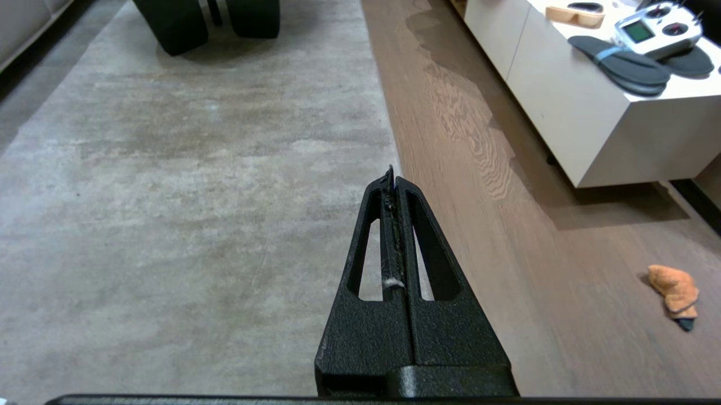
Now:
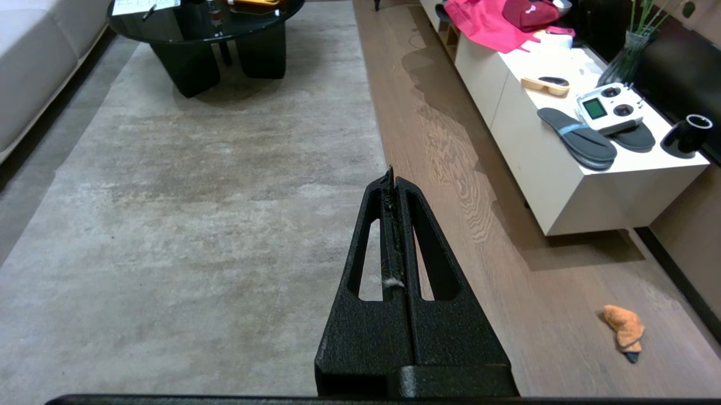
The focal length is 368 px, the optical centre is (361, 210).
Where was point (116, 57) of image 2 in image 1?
[98, 18]
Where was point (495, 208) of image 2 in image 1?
[514, 165]
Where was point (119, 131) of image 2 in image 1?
[95, 88]
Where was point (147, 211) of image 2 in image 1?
[120, 168]
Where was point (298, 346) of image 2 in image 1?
[287, 312]
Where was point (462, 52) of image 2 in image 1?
[472, 3]
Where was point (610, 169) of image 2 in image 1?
[662, 94]
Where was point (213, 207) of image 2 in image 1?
[194, 164]
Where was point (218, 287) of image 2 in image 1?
[196, 247]
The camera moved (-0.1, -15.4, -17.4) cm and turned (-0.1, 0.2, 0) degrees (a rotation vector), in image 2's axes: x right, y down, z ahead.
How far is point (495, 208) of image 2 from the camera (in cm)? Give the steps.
In image 1: (514, 165)
Lens distortion: small
With the camera's turn undone = (514, 165) rotated by (0.1, -0.2, 0) degrees = (513, 164)
Parallax in y = 164 − 208 = -44 px
Pixels from centre = 164 − 210 = -46 px
Depth = (focal length × move down − pixels from centre × move ahead) ÷ parallax = (368 × (-15.4) − (-46) × (-17.4)) ÷ (-44) = (-5667.2 − 800.4) ÷ (-44) = -6467.6 ÷ (-44) = 147.0 cm
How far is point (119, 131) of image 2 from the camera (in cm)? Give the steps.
In image 1: (95, 88)
Lens distortion: small
With the camera's turn undone = (95, 88) rotated by (0.1, -0.2, 0) degrees = (93, 87)
Parallax in y = 87 − 131 = -44 px
Pixels from centre = 87 − 210 = -123 px
Depth = (focal length × move down − pixels from centre × move ahead) ÷ parallax = (368 × (-15.4) − (-123) × (-17.4)) ÷ (-44) = (-5667.2 − 2140.2) ÷ (-44) = -7807.4 ÷ (-44) = 177.4 cm
